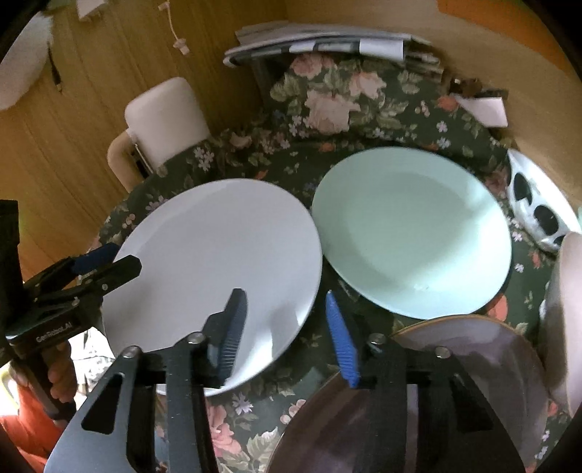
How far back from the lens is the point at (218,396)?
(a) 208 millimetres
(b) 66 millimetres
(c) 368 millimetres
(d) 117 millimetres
d
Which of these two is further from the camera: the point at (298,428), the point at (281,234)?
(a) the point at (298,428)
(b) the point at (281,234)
b
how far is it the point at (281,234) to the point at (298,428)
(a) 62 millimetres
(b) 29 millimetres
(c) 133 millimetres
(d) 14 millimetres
c
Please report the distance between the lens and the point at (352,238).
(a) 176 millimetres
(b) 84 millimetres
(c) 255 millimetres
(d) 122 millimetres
a
